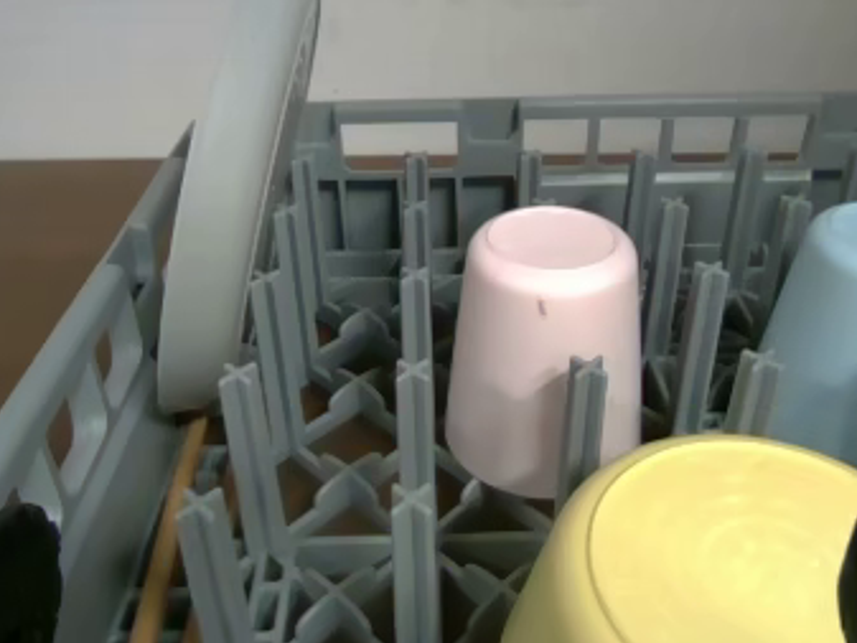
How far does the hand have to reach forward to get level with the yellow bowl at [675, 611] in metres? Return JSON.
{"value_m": 0.053}
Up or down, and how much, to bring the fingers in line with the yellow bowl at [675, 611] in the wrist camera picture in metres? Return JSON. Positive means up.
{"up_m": -0.069}
